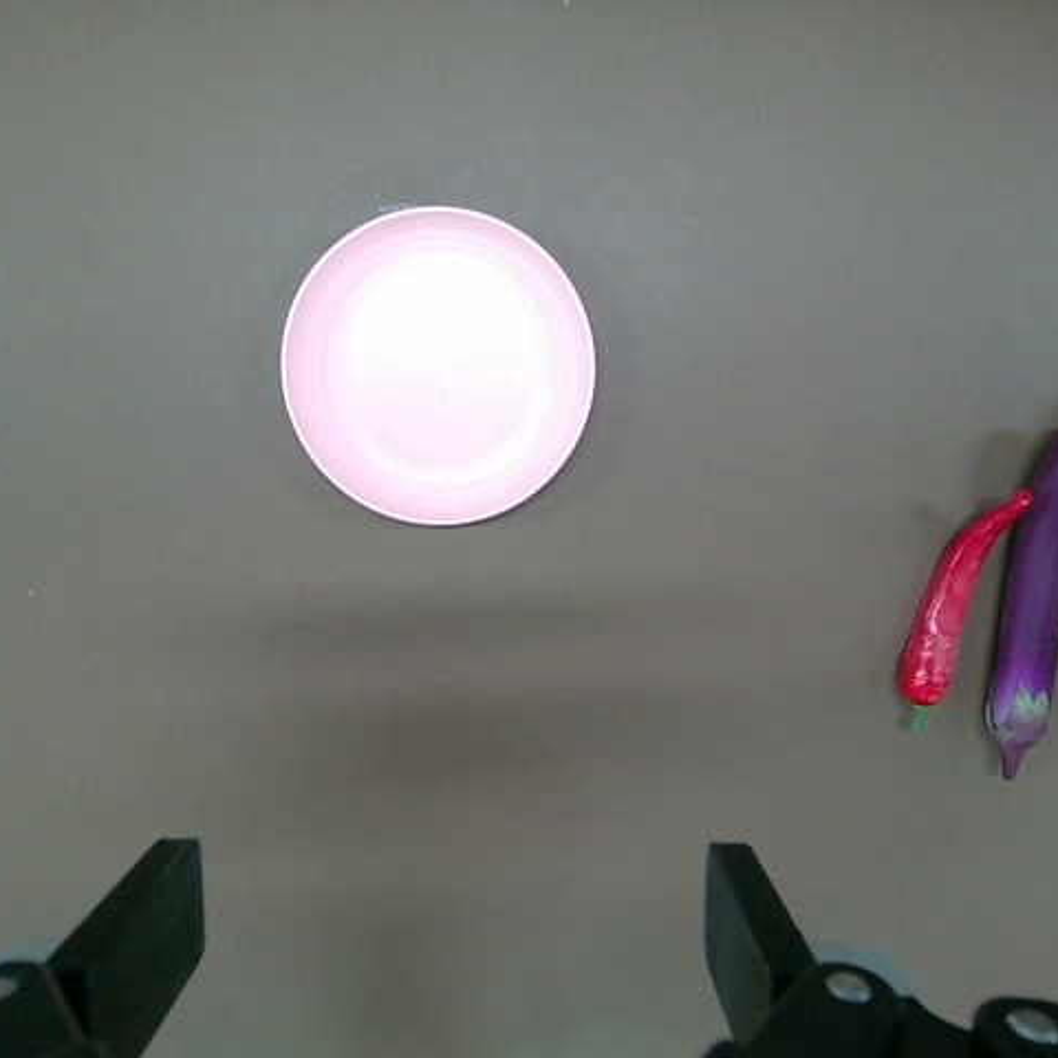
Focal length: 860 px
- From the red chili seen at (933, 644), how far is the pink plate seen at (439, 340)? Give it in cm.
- 39 cm
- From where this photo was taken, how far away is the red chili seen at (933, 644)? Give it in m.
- 0.58 m
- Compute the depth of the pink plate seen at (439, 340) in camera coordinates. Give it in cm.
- 56 cm
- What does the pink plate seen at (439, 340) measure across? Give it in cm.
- 20 cm
